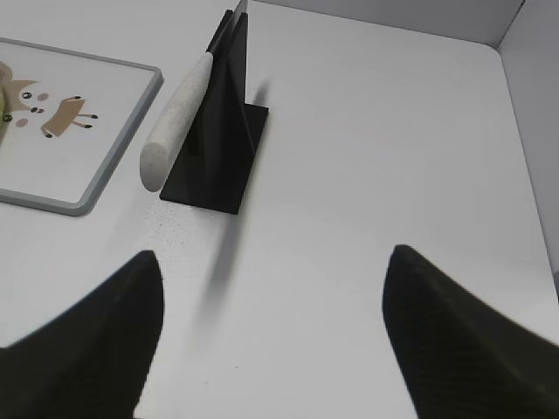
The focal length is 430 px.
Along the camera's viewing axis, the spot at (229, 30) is 15.4 inches out.
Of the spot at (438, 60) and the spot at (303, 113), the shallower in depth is the spot at (303, 113).
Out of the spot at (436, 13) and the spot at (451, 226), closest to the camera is the spot at (451, 226).
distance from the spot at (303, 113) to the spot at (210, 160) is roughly 6.7 inches
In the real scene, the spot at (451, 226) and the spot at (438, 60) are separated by 11.4 inches, point to point.
